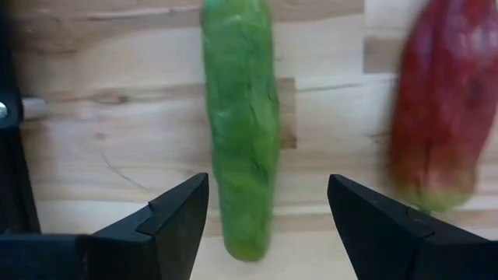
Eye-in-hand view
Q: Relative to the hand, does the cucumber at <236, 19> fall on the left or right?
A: Left.
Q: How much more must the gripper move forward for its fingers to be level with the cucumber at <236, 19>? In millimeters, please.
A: Approximately 28 mm.
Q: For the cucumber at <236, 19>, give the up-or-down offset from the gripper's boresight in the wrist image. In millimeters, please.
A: 69 mm up.
